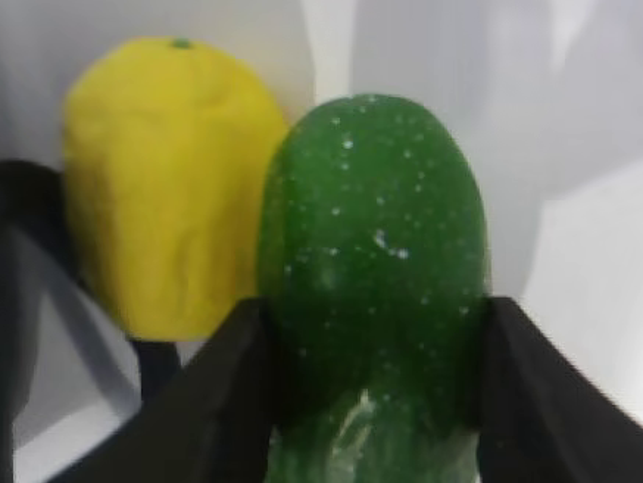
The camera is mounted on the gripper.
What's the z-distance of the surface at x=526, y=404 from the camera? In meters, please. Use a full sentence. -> The z-distance from the camera to the surface at x=526, y=404 is 0.088 meters.
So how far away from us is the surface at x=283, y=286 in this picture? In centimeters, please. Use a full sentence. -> The distance between the lens and the surface at x=283, y=286 is 11.2 centimeters.
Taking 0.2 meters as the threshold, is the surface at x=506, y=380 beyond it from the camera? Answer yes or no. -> no
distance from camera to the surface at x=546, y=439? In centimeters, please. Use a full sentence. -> The depth of the surface at x=546, y=439 is 7.9 centimeters.
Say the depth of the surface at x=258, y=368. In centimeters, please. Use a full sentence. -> The distance from the camera to the surface at x=258, y=368 is 10.4 centimeters.
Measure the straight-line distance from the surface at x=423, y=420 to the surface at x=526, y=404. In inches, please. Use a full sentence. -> The surface at x=423, y=420 and the surface at x=526, y=404 sit about 0.9 inches from each other.
